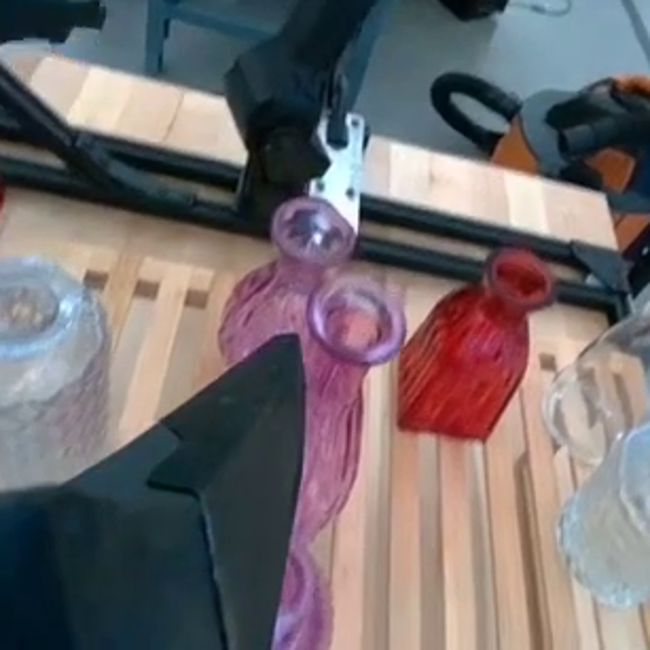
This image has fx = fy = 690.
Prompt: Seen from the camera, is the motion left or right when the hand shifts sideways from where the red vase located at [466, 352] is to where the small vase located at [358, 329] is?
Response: left

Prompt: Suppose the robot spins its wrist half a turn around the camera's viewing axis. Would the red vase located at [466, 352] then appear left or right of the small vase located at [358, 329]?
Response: left

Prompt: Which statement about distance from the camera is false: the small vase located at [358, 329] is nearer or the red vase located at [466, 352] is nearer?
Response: the red vase is nearer

